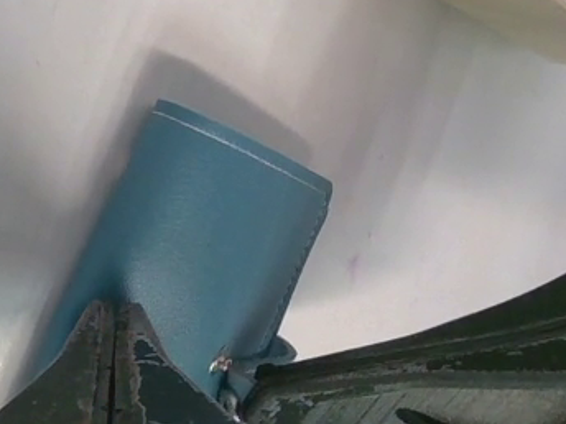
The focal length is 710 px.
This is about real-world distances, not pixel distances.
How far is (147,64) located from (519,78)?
0.669 feet

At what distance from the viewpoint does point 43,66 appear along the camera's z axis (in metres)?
0.126

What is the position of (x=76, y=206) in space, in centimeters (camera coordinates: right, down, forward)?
(-4.3, -0.1, 14.4)

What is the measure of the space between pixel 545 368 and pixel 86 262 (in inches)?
4.02

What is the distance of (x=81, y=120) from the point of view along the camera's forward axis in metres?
0.138

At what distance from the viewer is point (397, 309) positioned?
29.5 cm

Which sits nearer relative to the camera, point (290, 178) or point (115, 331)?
point (115, 331)

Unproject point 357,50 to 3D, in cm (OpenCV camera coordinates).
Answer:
(2.0, -4.6, 21.0)

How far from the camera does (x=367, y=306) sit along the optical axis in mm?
272

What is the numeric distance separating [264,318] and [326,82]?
67 mm

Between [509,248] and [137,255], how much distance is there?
267mm

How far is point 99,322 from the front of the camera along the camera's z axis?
124 mm

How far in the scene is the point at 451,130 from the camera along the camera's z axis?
27.8 cm

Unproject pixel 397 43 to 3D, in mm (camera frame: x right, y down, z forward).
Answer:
(33, -51, 226)

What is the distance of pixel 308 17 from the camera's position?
0.614 ft

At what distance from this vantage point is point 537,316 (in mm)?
182

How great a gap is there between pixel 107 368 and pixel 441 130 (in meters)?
0.195

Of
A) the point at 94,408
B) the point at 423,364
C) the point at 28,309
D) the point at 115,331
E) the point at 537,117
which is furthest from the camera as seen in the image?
the point at 537,117

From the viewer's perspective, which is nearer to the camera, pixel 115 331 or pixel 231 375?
pixel 115 331

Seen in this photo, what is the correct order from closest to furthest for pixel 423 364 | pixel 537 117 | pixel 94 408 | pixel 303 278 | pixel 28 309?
pixel 94 408 < pixel 28 309 < pixel 423 364 < pixel 303 278 < pixel 537 117

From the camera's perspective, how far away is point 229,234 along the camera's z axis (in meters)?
0.165

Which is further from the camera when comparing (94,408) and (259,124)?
(259,124)

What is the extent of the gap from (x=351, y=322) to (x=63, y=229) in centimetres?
14.7
